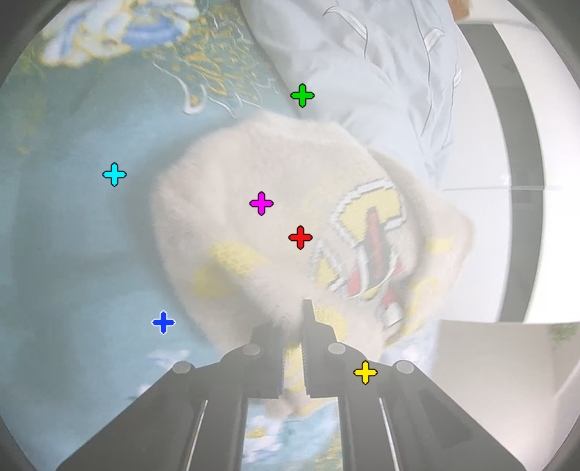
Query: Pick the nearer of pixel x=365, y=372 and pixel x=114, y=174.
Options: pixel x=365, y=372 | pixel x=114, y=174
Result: pixel x=365, y=372
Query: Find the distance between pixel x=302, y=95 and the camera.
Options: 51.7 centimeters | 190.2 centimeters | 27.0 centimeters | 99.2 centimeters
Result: 27.0 centimeters
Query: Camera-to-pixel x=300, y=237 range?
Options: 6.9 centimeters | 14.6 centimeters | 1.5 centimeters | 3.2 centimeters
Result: 14.6 centimeters
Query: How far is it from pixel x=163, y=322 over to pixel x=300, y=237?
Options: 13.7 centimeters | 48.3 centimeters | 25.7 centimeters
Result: 13.7 centimeters
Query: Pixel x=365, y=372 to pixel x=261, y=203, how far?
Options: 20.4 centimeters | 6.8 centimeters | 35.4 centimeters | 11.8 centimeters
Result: 11.8 centimeters
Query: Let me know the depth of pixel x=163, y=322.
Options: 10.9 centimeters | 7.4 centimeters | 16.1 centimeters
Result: 16.1 centimeters
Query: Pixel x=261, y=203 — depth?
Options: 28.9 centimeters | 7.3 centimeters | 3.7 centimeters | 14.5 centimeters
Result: 14.5 centimeters
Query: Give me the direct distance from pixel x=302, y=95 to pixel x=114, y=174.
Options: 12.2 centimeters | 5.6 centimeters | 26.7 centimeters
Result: 26.7 centimeters
